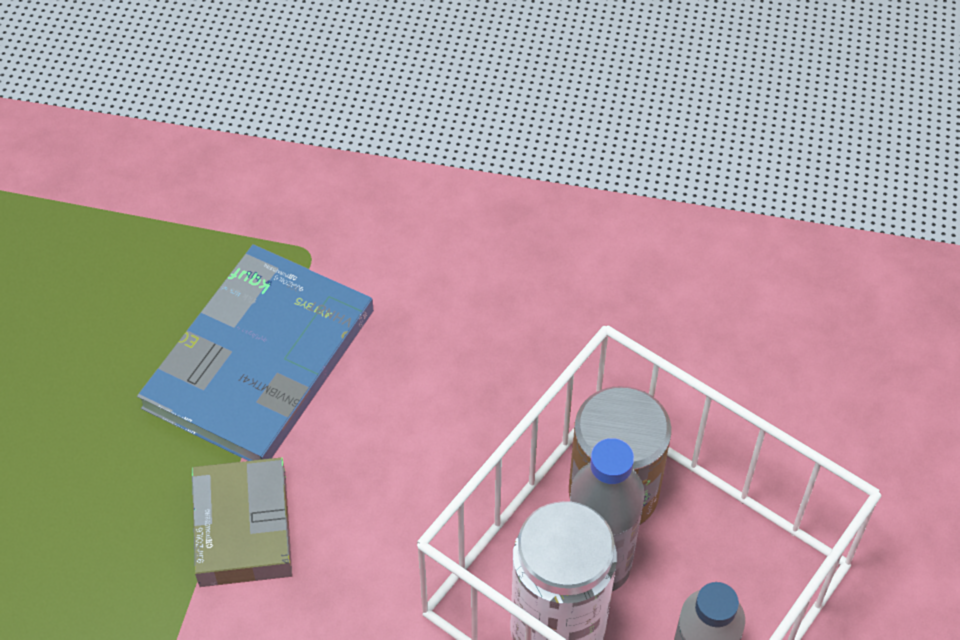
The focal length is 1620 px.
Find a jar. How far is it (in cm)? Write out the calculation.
Location: (564, 571)
Endpoints: (553, 630), (573, 502)
Size in the image = sqrt((573 - 553)^2 + (630 - 502)^2) = 130 px
Physical size: about 9.5 cm
Depth = focal length * physical size / size in the image = 1620 * 9.5 / 130 = 118.4 cm
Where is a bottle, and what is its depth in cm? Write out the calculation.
Location: (711, 614)
Endpoints: (681, 611), (743, 611)
Size in the image = 743 - 681 = 62 px
Physical size: about 4.5 cm
Depth = focal length * physical size / size in the image = 1620 * 4.5 / 62 = 117.6 cm
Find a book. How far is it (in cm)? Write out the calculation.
Location: (257, 355)
Endpoints: (198, 436), (312, 271)
Size in the image = sqrt((312 - 198)^2 + (436 - 271)^2) = 201 px
Physical size: about 18.1 cm
Depth = focal length * physical size / size in the image = 1620 * 18.1 / 201 = 145.9 cm
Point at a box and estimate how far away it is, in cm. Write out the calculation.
Location: (241, 522)
Endpoints: (236, 462), (244, 581)
Size in the image = sqrt((244 - 236)^2 + (581 - 462)^2) = 119 px
Physical size: about 9.8 cm
Depth = focal length * physical size / size in the image = 1620 * 9.8 / 119 = 133.4 cm
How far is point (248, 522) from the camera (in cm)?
127.7
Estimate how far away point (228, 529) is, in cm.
127.4
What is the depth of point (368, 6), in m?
2.772
